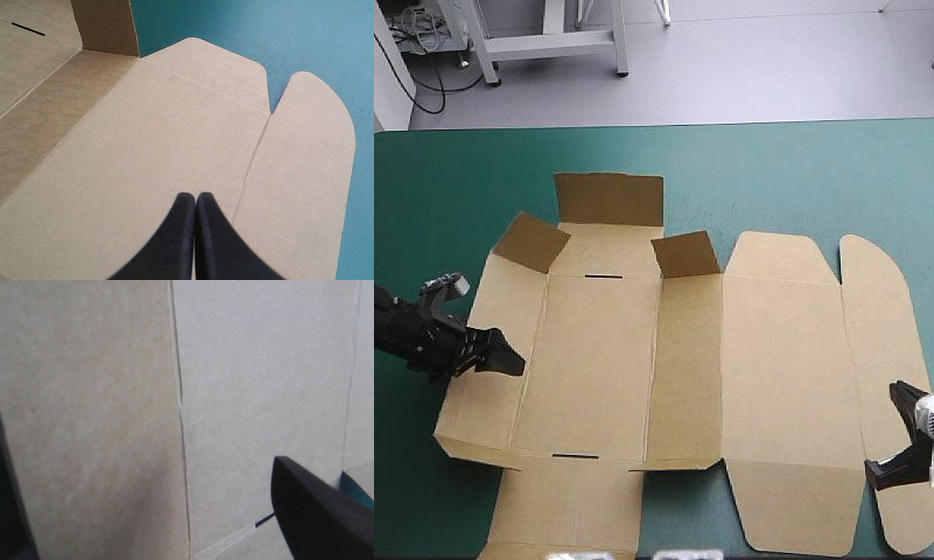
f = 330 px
Input: Would you say the sheet at pixel (x=228, y=85) or the wide lid panel at pixel (x=146, y=152) is farther from the camera? Use a full sentence.
Output: Comparing the sheet at pixel (x=228, y=85) with the wide lid panel at pixel (x=146, y=152), the object at greater depth is the sheet.
Input: For pixel (x=200, y=93) and pixel (x=54, y=149), whose distance to the camera is larger? Use a full sentence.
Output: Of the two, pixel (x=200, y=93) and pixel (x=54, y=149), the farther is pixel (x=200, y=93).
Input: What's the range from the camera to pixel (x=170, y=11)? Use a full sentence.
Output: Pixel (x=170, y=11) has a depth from the camera of 53.4 cm.
Input: From the camera's point of view, is pixel (x=56, y=161) or pixel (x=175, y=101) farther away? Use a full sentence.
Output: Out of pixel (x=175, y=101) and pixel (x=56, y=161), the one further from the camera is pixel (x=175, y=101).
Input: the camera and pixel (x=248, y=203) less than 10 cm apart?
Output: No
Input: What depth does the camera see pixel (x=170, y=178) at? Use a full sentence.
Output: Pixel (x=170, y=178) is at a depth of 31.9 cm.
